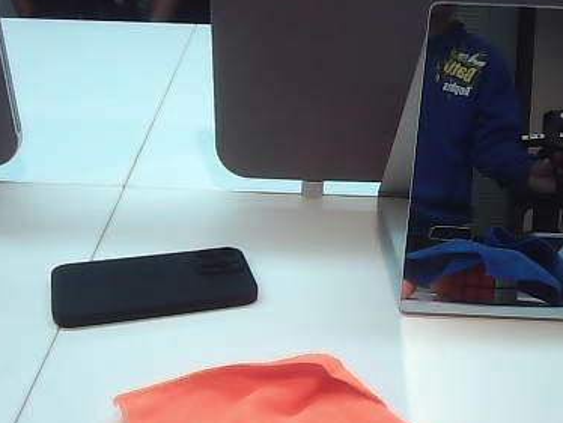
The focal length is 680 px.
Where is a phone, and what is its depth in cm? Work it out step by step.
Location: (155, 285)
Opposite edges: (52, 297), (252, 272)
Apparent size = √((252 - 52)² + (297 - 272)²) = 202 px
Actual size ≈ 16.2 cm
Depth = focal length × actual size / apparent size = 680 × 16.2 / 202 = 54.5 cm
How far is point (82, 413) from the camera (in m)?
0.447
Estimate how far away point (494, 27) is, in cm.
48.1
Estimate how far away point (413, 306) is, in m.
0.549
